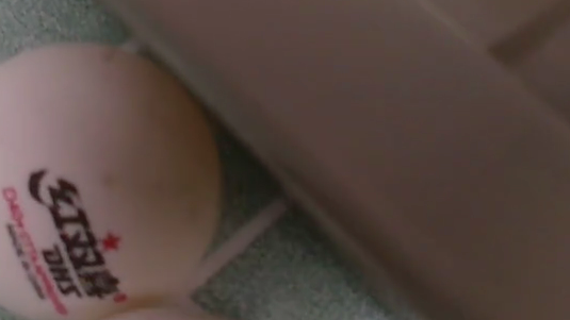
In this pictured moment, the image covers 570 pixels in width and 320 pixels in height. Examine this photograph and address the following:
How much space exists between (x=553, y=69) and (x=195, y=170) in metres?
0.08

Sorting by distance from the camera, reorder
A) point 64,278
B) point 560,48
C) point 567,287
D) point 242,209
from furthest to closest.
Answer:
point 560,48 → point 242,209 → point 64,278 → point 567,287

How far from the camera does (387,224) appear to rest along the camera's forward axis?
6.2 centimetres

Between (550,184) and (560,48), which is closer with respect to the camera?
(550,184)

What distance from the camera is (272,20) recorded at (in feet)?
0.22

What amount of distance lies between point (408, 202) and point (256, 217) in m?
0.09

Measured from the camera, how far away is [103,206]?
0.11 metres

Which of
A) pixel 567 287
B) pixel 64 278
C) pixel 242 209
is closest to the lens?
pixel 567 287

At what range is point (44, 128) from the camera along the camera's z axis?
4.55 inches

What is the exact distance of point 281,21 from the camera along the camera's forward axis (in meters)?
0.07

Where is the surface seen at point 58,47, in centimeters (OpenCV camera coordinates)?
(-3.0, -1.5, 12.8)

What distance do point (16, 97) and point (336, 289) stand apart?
2.31 inches

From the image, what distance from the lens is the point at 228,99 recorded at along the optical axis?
0.07m

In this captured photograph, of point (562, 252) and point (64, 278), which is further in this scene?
point (64, 278)

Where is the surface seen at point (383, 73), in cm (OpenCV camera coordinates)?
(0.6, -0.6, 6.6)

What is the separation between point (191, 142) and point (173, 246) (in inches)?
0.54

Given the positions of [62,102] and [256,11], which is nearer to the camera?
[256,11]

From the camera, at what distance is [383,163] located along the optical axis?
63 mm

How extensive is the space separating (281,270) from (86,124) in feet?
0.15

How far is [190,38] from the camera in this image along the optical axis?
0.222ft

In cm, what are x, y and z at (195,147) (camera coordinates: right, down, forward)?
(-1.2, -0.2, 12.5)

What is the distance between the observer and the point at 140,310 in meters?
0.12
